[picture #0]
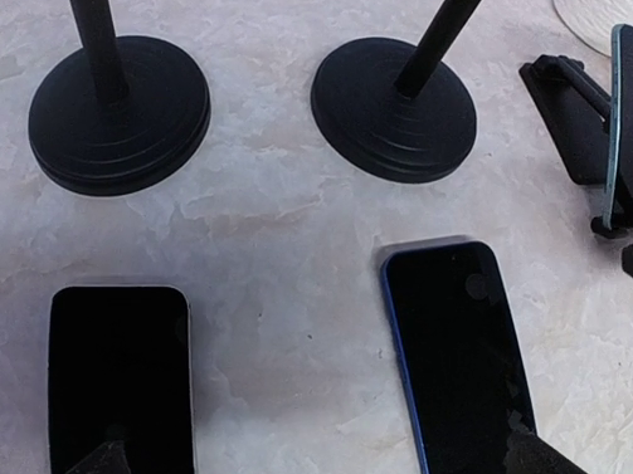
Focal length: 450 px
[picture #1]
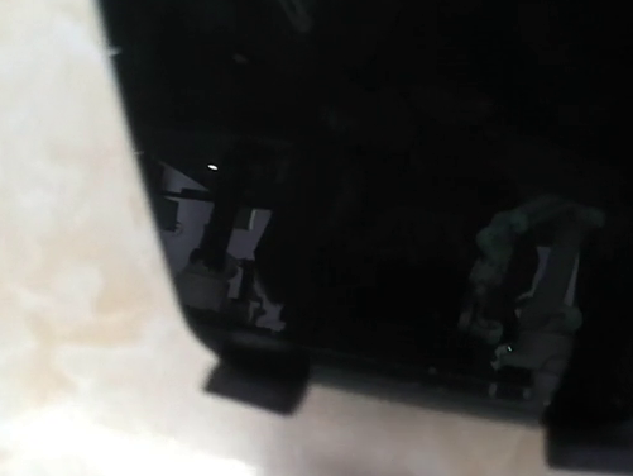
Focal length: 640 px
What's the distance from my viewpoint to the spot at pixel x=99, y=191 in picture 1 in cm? The depth is 12.8 centimetres.
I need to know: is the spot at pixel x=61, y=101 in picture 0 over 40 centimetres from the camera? no
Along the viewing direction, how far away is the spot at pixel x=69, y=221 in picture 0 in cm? Roughly 21.3 centimetres.
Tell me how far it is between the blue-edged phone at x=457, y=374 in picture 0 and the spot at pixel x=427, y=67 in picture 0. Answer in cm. About 17.1 centimetres apart.
